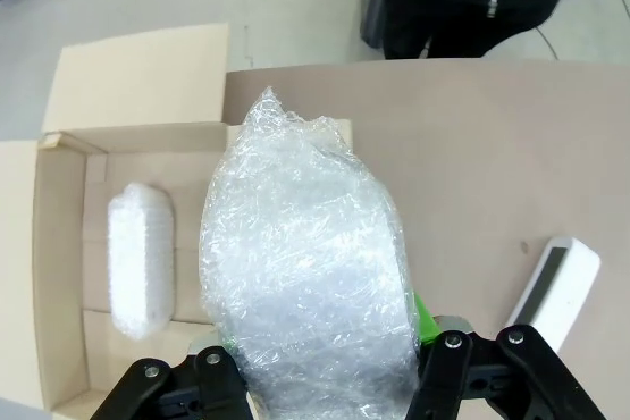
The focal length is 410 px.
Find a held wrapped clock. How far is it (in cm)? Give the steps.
Pixel: (304, 268)
Endpoints: (199, 269), (404, 254)
Apparent size = √((404 - 199)² + (269 - 254)²) = 206 px
Real size ≈ 5.2 cm
Distance = focal length · real size / apparent size = 410 · 5.2 / 206 = 10.3 cm
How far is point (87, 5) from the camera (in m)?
1.627
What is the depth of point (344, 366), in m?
0.100
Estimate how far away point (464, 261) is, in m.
0.452
